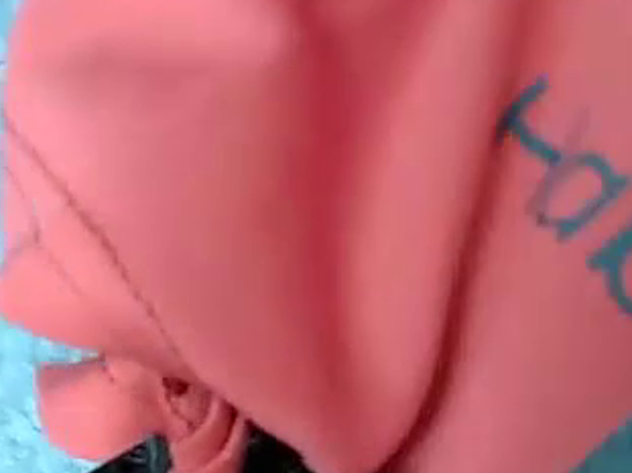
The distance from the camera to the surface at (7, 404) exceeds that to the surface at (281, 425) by 8.6 centimetres.
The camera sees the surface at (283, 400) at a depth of 12.5 centimetres.
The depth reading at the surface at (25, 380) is 20.9 centimetres.
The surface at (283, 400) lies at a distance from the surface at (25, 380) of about 10.6 centimetres.
